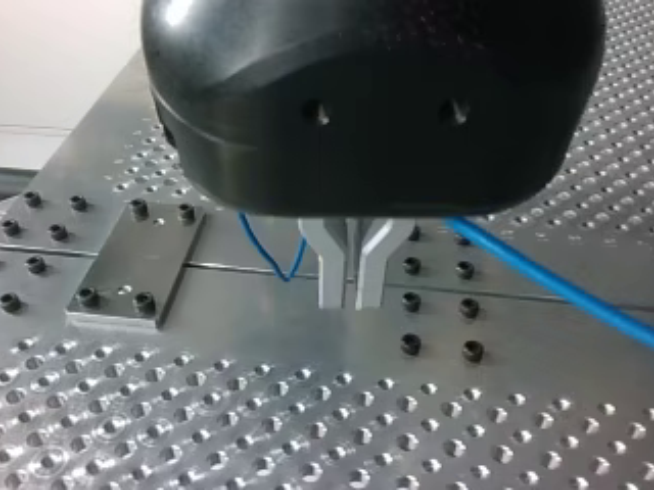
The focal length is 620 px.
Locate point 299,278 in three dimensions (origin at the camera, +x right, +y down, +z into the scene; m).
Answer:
(-0.016, 0.019, 0.348)

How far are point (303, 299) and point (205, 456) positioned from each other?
0.104 meters

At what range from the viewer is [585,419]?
0.929 feet

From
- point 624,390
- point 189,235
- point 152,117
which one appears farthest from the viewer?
point 152,117

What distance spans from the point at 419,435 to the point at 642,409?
105 mm

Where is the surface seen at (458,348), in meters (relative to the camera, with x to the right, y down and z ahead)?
(0.066, 0.052, 0.313)

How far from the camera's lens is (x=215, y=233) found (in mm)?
377

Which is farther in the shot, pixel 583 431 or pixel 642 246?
pixel 642 246

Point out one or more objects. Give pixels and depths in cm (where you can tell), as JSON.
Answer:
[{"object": "perforated table", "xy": [174, 409], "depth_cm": 27.9}, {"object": "blue cable", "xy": [583, 297]}, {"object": "bolted plate", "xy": [131, 268], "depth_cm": 34.4}]

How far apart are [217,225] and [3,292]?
0.126 m

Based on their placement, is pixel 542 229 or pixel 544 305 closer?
pixel 544 305

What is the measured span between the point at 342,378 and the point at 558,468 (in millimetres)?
101

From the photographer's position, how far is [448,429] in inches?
10.86

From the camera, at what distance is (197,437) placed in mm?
269

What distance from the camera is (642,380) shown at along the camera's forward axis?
0.300 meters

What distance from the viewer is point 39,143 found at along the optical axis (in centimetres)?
167.1

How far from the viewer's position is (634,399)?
0.959 feet

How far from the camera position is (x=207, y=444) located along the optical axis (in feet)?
0.874
